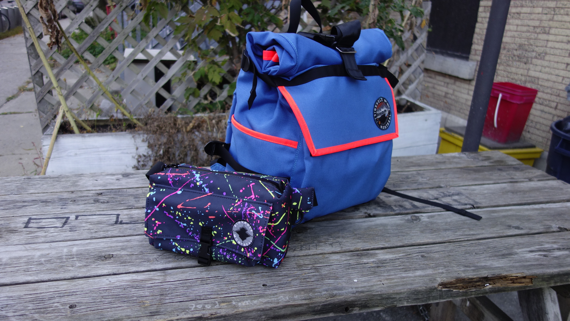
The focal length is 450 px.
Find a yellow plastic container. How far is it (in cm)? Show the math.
Pixel: (458, 141)
Edge pixels: (441, 140), (540, 156)
Size in pixels = √((540 - 441)² + (156 - 140)²) = 100 px
True size ≈ 44.5 cm
Depth = focal length × true size / size in pixels = 450 × 44.5 / 100 = 200.2 cm
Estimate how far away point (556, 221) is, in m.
1.039
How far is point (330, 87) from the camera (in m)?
0.927
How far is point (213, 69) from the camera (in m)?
1.784
